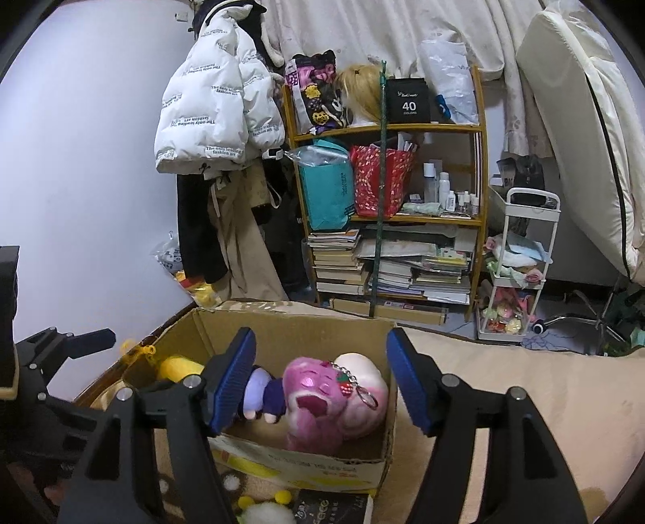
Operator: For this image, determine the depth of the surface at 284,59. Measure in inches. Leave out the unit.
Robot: 32.4
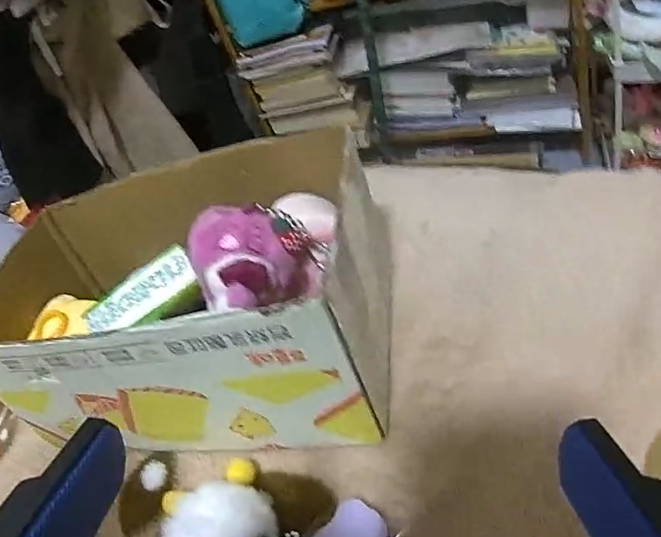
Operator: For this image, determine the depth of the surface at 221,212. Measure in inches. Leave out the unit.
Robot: 9.7
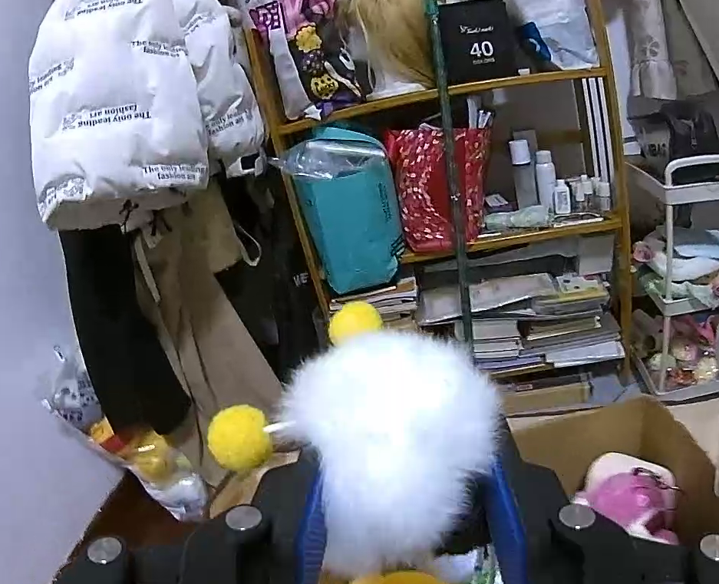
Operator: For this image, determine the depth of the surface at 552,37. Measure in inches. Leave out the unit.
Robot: 30.8
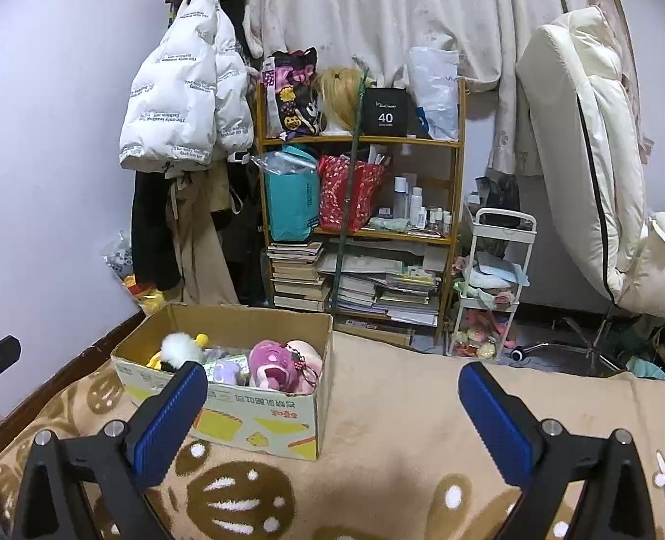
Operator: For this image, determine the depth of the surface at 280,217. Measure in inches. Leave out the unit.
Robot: 40.2
